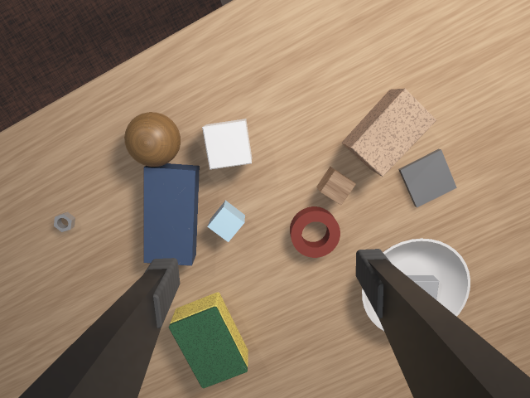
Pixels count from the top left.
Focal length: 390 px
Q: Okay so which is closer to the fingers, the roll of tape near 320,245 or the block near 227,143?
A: the block
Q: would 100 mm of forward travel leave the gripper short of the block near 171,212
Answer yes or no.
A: yes
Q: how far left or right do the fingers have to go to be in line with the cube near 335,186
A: right by 80 mm
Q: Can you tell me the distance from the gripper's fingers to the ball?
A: approx. 277 mm
